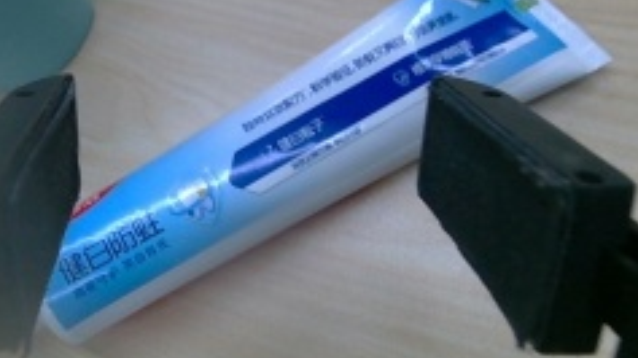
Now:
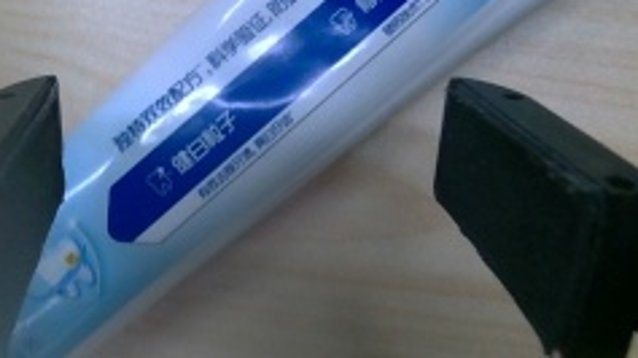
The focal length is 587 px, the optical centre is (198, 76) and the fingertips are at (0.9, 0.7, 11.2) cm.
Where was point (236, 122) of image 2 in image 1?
[323, 126]
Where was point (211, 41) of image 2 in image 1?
[314, 76]
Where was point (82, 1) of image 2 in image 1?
[223, 56]
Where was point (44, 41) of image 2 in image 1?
[192, 79]
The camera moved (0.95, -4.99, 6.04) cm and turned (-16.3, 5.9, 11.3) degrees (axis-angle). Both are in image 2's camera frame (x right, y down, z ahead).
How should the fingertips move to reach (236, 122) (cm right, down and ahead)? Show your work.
Match in image 1: (323, 126)
Lens distortion: small
Corrected for the turn = (323, 126) rotated by (16.3, -5.9, -11.3) degrees = (254, -61)
Parallax in y = -61 - 122 = -183 px
Pixels from centre = -61 - 76 = -137 px
Depth = (focal length · move down - pixels from centre · move ahead) / parallax = (587 · (-4.99) - (-137) · 6.04) / (-183) = (-2929.13 - (-827.48)) / (-183) = -2101.65 / (-183) = 11.5 cm
Right of the camera = (x - centre x) · depth / focal length = (236 - 198) · 11.5 / 587 = 0.7 cm
Down from the camera = (y - centre y) · depth / focal length = (122 - 76) · 11.5 / 587 = 0.9 cm
From the fingertips = (right, down, depth) - fingertips = (0.7, 0.9, 11.5) - (0.9, 0.7, 11.2) = (-0.2, 0.2, 0.3) cm
Would the fingertips close on that exact spot? yes
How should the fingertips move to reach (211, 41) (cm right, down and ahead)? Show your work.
Match in image 1: (314, 76)
Lens distortion: small
Corrected for the turn = (314, 76) rotated by (16.3, -5.9, -11.3) degrees = (237, -111)
Parallax in y = -111 - 41 = -152 px
Pixels from centre = -111 - 76 = -187 px
Depth = (focal length · move down - pixels from centre · move ahead) / parallax = (587 · (-4.99) - (-187) · 6.04) / (-152) = (-2929.13 - (-1129.48)) / (-152) = -1799.65 / (-152) = 11.8 cm
Right of the camera = (x - centre x) · depth / focal length = (211 - 198) · 11.8 / 587 = 0.3 cm
Down from the camera = (y - centre y) · depth / focal length = (41 - 76) · 11.8 / 587 = -0.7 cm
From the fingertips = (right, down, depth) - fingertips = (0.3, -0.7, 11.8) - (0.9, 0.7, 11.2) = (-0.6, -1.4, 0.6) cm
Would the fingertips close on that exact spot? maybe
